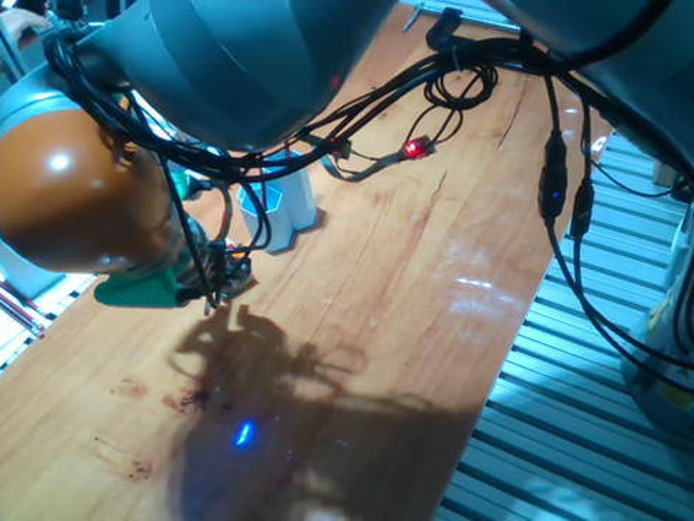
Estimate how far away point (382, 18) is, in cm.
46.9
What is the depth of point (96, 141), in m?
0.49
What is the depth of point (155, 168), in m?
0.55
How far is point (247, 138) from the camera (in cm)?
46.4
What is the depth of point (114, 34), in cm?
46.1
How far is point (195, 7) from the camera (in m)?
0.41
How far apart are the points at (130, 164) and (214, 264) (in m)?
0.27
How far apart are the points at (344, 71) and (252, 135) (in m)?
0.08
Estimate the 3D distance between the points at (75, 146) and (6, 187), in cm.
5.4
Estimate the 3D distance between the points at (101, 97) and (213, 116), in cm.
17.8
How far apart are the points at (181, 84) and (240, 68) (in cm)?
4.3
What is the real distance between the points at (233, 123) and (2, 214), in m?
0.18
